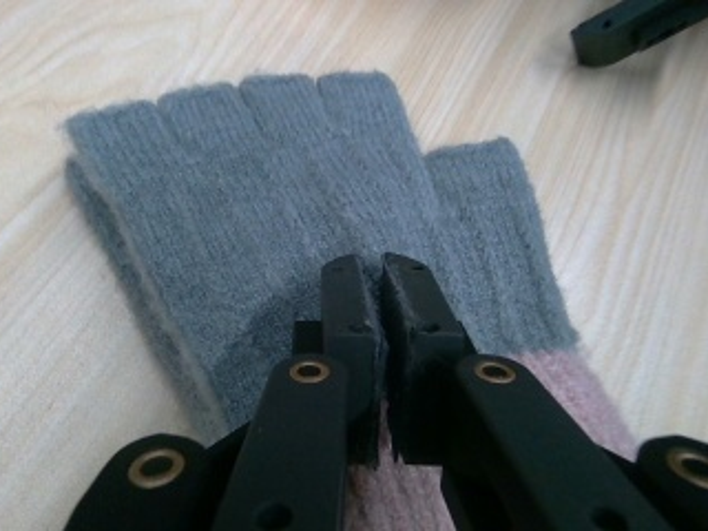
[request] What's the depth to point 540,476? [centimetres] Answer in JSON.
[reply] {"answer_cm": 5.3}
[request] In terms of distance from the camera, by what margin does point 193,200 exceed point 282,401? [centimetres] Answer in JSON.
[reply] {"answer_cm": 5.9}
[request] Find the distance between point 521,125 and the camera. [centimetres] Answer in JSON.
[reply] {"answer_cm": 18.2}
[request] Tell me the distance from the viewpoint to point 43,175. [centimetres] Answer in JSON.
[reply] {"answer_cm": 13.5}
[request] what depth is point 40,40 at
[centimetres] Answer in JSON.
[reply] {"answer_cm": 15.2}
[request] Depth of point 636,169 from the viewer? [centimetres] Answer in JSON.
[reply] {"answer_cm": 18.6}
